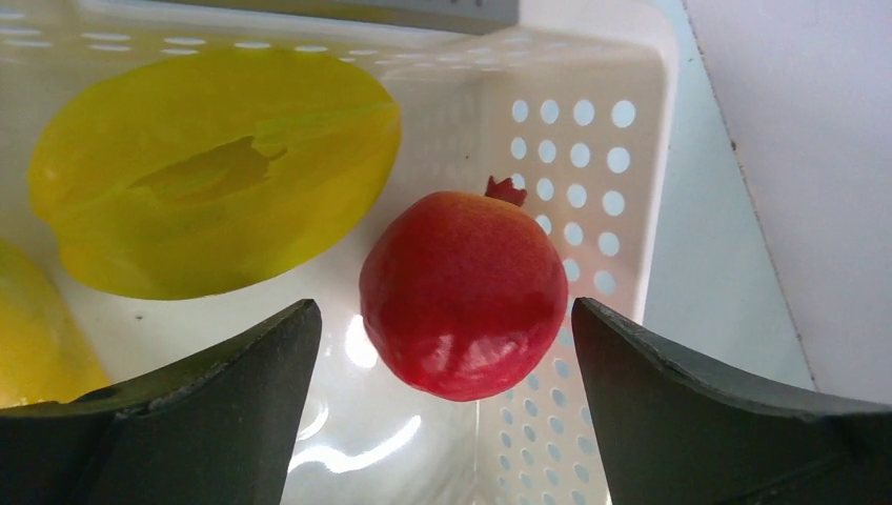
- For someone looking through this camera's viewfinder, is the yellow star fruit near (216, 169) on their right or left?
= left
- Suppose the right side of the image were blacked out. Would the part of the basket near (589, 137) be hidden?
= yes
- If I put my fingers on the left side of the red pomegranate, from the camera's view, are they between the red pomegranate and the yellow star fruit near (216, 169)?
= yes
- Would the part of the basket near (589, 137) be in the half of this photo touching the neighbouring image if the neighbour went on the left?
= no
